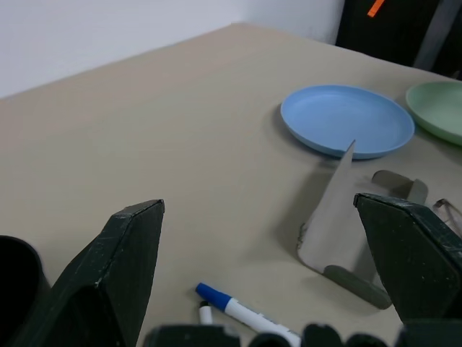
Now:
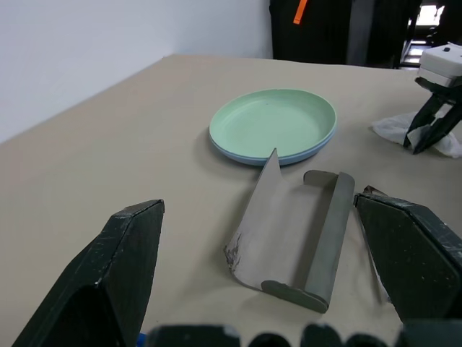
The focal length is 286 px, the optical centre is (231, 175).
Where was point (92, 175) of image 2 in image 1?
[159, 127]
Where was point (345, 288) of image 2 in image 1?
hidden
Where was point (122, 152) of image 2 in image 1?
[189, 112]
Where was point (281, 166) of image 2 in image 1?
[353, 160]
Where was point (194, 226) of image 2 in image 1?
[258, 199]
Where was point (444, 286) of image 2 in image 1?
on the gripper
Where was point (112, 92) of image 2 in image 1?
[181, 50]
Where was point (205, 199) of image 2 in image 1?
[270, 175]
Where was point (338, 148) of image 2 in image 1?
[411, 154]
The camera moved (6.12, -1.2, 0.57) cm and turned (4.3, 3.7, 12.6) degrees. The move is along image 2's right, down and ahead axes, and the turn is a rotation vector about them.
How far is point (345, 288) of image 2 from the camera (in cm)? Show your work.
Match in image 1: hidden, so can't triangulate
Estimated depth ≈ 24.6 cm
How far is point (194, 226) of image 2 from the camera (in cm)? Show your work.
Match in image 1: (258, 199)
Lens distortion: small
With the camera's turn undone = (258, 199) rotated by (-4.3, -3.7, -12.6) degrees = (247, 216)
Parallax in x = 247 − 194 = 53 px
Pixels from centre = 247 − 231 = 16 px
Depth = (focal length × move right − pixels from centre × move ahead) / parallax = (286 × 6.12 − 16 × 0.57) / 53 = (1750.32 − 9.12) / 53 = 1741.2 / 53 = 32.9 cm
